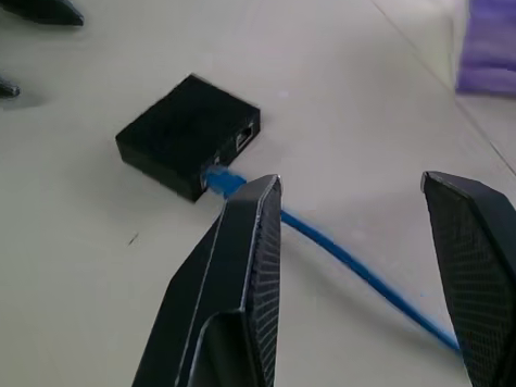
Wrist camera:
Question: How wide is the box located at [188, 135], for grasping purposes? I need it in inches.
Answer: about 2 in

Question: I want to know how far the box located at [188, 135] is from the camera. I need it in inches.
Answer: about 8 in

